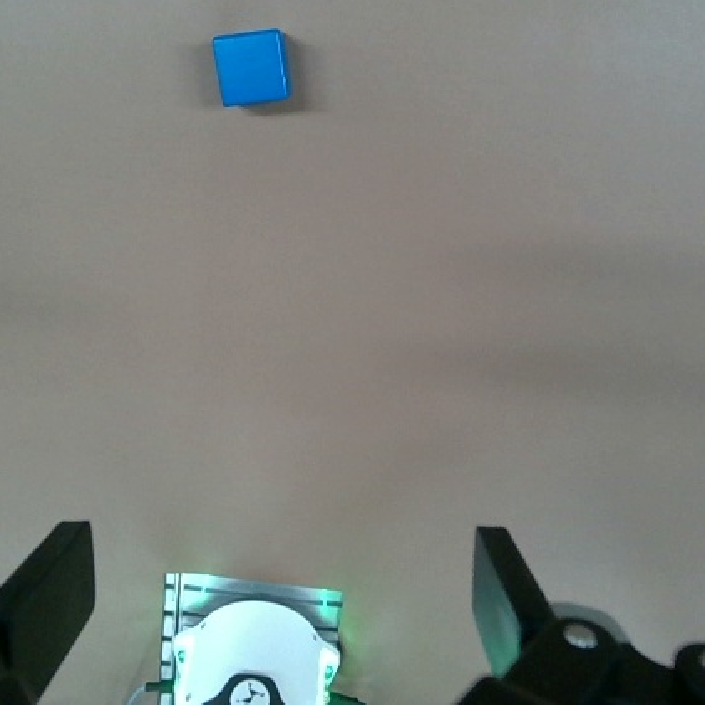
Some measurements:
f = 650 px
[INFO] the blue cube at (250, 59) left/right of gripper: left
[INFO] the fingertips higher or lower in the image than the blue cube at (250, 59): lower
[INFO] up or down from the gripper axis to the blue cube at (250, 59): up
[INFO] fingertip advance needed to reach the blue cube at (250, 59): 33.5 centimeters
